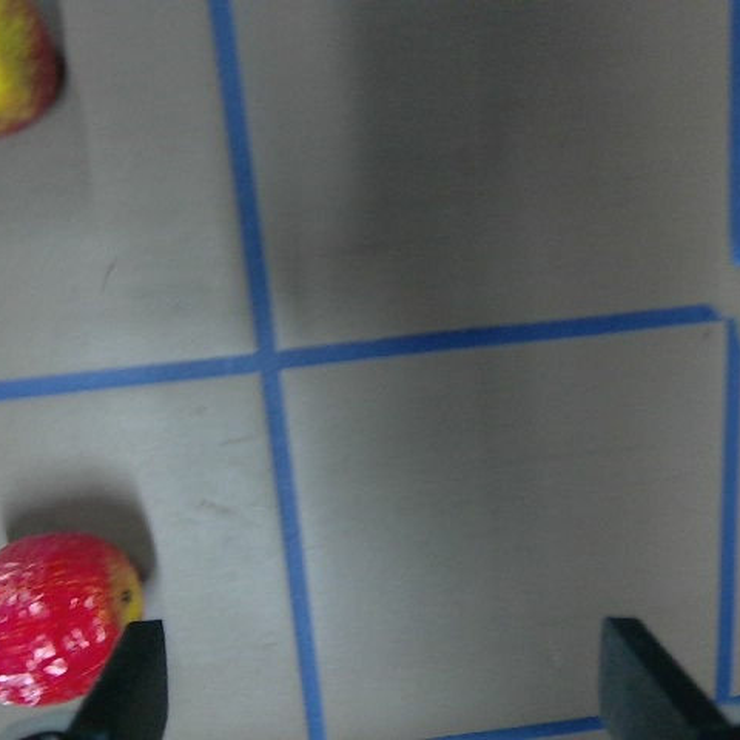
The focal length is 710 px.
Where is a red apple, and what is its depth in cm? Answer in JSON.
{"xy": [47, 608], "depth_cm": 32.6}
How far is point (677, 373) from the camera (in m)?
0.373
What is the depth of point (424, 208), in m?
0.344
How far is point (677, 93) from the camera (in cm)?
34.0
